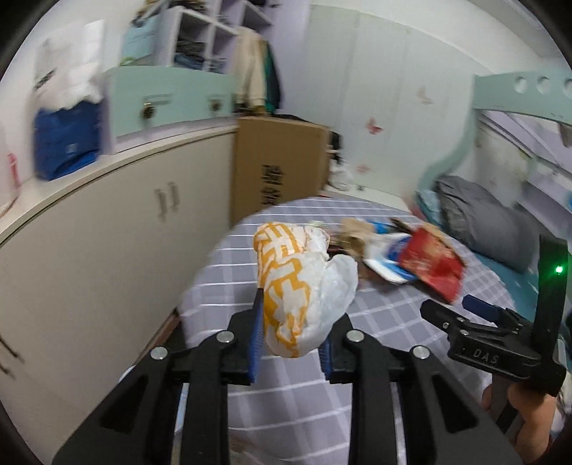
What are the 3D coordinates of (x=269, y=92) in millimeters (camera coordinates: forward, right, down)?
(1093, -104, -866)

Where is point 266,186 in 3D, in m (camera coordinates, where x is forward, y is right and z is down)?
(1.122, -0.108, -0.272)

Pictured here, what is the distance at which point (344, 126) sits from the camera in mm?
1471

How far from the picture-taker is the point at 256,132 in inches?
38.64

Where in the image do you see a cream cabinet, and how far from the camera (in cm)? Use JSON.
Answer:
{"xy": [107, 229], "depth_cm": 46.8}

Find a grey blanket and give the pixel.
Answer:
(490, 222)

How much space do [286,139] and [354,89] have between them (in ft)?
2.842

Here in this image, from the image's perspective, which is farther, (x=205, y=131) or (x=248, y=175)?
(x=248, y=175)

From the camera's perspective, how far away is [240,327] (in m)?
0.087

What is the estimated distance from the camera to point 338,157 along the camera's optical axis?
146.3 cm

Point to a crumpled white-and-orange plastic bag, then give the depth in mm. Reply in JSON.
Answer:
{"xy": [300, 283], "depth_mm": 95}

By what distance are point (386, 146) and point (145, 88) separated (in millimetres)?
1583

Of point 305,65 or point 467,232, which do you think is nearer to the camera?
point 467,232

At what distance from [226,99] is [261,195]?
56.6 cm

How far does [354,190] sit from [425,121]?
2.715 feet

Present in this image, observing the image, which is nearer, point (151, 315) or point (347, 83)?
point (151, 315)

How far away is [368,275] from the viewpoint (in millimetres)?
305

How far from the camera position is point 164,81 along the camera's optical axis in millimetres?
549

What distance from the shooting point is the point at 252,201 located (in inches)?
46.89

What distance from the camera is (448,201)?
1.149 metres

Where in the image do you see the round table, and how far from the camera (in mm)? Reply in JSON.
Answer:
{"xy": [390, 322], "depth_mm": 237}
